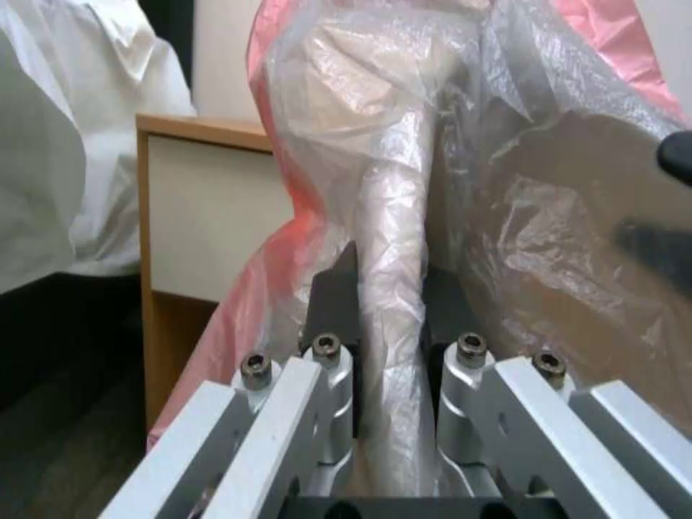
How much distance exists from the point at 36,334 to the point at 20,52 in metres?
0.318

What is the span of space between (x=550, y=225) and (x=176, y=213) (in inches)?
15.90

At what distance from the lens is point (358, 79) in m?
0.120

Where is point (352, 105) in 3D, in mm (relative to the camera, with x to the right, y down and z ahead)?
(2, -39, 118)

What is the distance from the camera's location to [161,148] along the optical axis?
16.06 inches

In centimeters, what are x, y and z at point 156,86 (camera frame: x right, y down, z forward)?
(-31.2, -21.3, 57.4)

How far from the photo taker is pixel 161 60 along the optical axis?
0.606 metres

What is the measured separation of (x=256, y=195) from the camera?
0.412 m

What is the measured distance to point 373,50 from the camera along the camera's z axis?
12.1 cm

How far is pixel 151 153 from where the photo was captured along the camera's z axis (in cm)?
41.1

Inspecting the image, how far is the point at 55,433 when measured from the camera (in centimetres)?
58.3

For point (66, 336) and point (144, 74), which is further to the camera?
point (144, 74)

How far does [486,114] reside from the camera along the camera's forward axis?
13.2cm

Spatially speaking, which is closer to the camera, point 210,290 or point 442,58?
point 442,58

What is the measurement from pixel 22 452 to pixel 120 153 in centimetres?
39.0

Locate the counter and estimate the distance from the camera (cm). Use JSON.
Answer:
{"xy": [208, 210], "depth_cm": 42.0}

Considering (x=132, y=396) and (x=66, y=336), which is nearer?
(x=66, y=336)

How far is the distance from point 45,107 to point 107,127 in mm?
305
